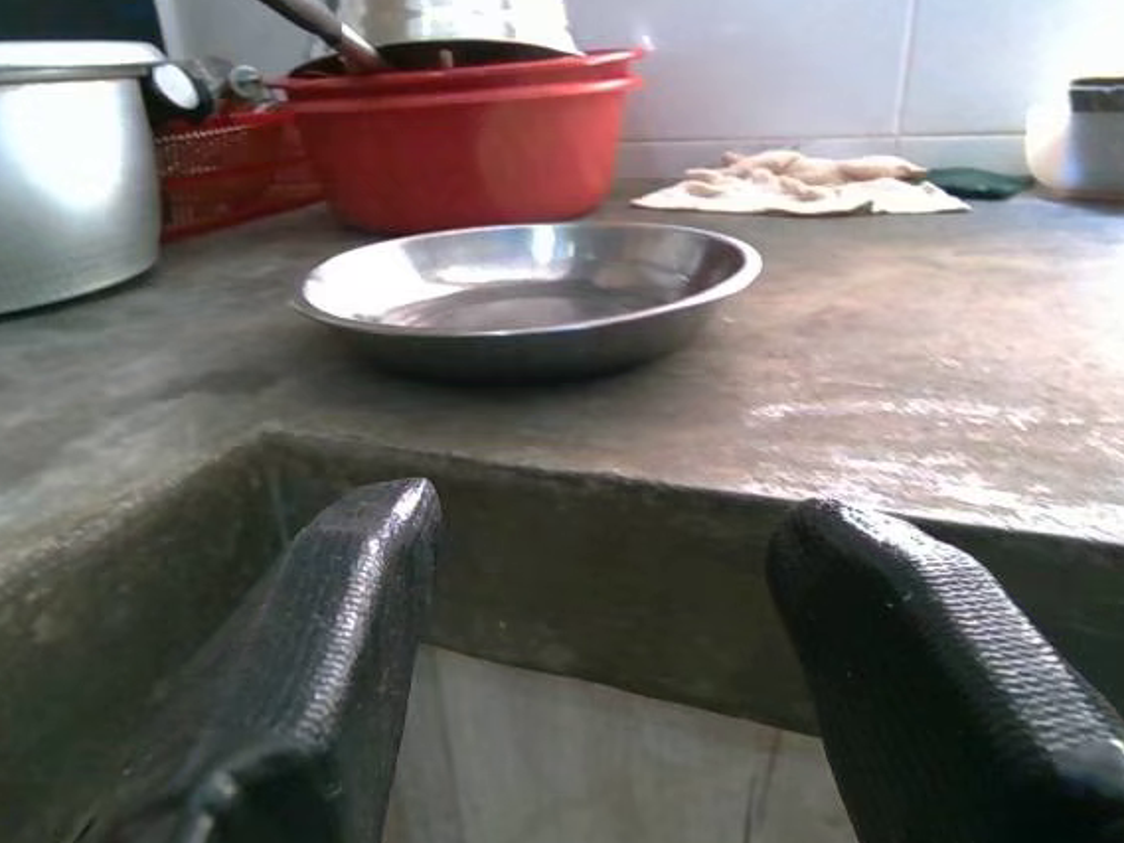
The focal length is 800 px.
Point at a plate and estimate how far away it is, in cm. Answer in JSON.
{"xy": [528, 291], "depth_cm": 38.5}
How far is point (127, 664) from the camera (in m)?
0.23
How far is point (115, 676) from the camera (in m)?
0.22
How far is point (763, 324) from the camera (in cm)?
33.7
